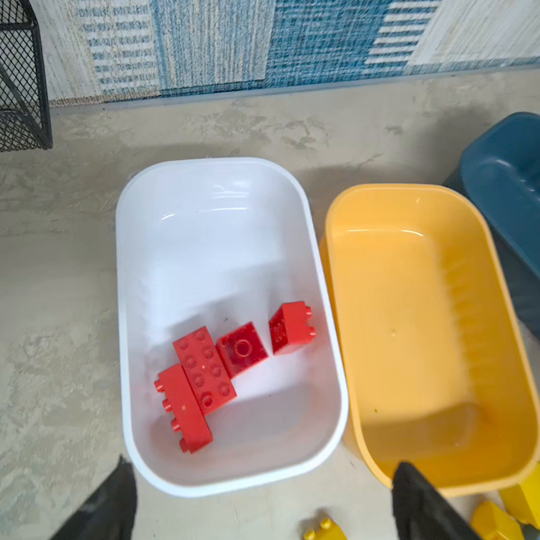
What is the distance that the fingertips are from the red bricks at (210, 370)? Use mm.
=> About 208 millimetres.
